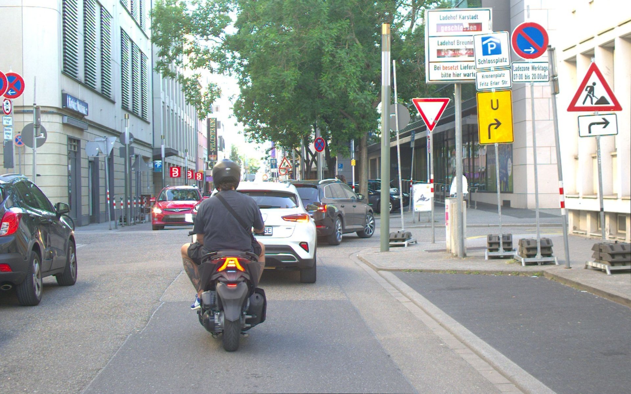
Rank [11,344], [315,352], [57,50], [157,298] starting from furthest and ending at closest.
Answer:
[57,50] → [157,298] → [11,344] → [315,352]

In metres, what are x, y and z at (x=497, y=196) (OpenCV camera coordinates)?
(8.24, 0.17, 50.46)

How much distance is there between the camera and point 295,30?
38.0 m

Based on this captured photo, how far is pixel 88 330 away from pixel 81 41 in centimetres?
3264

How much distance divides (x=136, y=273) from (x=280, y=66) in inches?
811

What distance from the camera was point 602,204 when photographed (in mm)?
22765

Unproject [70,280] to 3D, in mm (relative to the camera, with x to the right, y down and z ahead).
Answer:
(-3530, 1259, 16341)

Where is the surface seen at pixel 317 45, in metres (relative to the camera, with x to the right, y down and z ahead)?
(0.16, -5.36, 41.24)

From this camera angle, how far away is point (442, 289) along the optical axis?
15.3m

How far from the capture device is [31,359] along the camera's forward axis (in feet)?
31.6

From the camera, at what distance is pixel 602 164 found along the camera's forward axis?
23.4 meters

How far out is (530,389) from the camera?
325 inches

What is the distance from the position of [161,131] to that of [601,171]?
52.0 metres

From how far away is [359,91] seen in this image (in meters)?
37.5

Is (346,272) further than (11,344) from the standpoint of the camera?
Yes

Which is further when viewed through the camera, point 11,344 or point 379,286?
point 379,286

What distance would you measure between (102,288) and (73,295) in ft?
2.67

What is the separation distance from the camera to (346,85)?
123 ft

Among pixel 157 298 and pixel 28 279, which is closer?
pixel 28 279

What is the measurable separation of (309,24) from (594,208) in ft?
56.5

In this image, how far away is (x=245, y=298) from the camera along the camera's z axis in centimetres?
963

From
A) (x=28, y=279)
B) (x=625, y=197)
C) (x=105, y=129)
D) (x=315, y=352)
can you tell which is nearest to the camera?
(x=315, y=352)

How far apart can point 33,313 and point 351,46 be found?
29.2 metres
